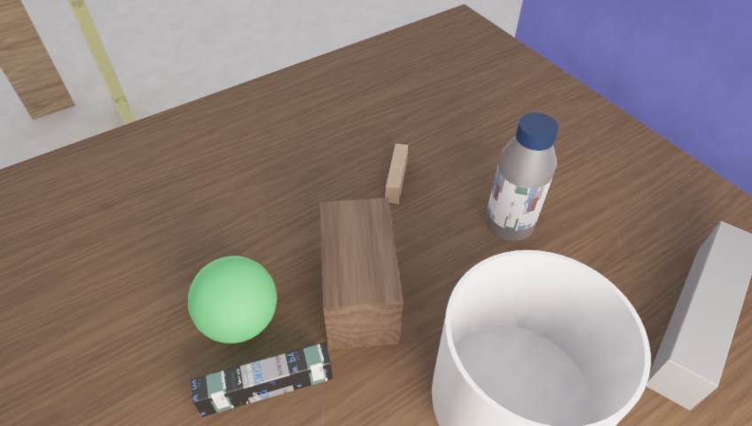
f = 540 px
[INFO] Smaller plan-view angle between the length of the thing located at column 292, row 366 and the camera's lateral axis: 17°
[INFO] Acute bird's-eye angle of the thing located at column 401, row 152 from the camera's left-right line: 80°
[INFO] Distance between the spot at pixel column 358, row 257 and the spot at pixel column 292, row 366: 4 inches
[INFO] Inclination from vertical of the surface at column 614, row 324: 0°
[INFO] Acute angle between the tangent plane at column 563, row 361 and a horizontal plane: 0°
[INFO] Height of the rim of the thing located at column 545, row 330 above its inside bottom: 4 inches
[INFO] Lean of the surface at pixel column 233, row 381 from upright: 90°
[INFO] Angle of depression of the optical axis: 49°
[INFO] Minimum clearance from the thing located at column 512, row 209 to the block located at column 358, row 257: 4 inches
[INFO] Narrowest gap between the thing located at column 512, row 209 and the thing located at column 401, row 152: 3 inches
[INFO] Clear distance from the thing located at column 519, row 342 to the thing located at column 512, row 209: 3 inches
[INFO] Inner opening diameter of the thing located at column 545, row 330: 4 inches
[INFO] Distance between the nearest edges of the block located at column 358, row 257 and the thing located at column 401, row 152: 2 inches
